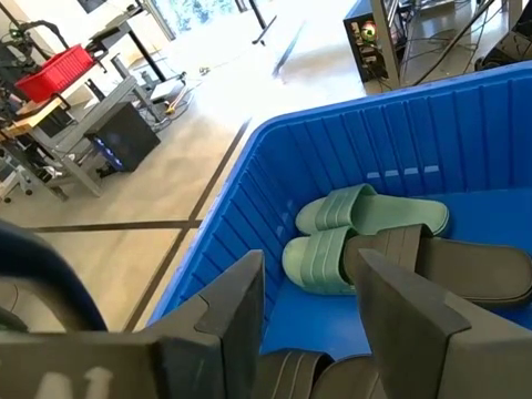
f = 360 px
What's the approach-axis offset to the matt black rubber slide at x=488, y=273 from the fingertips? 260 mm.
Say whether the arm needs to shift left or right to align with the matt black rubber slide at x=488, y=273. Right.
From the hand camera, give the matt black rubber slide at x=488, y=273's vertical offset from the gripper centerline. 159 mm down.
